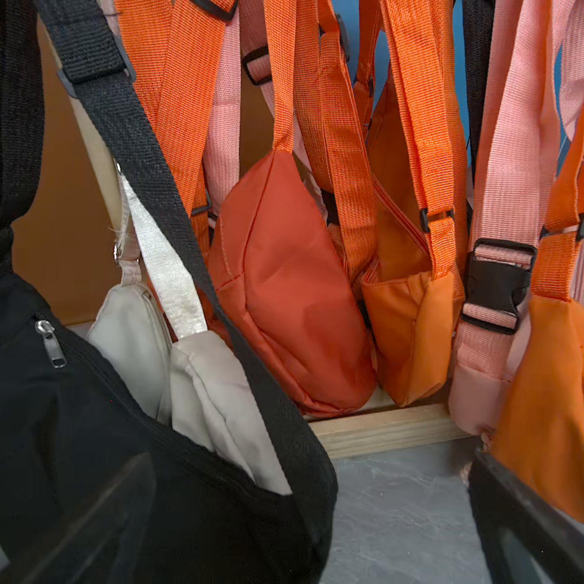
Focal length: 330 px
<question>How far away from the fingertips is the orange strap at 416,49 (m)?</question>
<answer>My estimate: 0.199 m.</answer>
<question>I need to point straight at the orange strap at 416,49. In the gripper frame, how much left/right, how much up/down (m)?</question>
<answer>Go 0.056 m right and 0.116 m up.</answer>
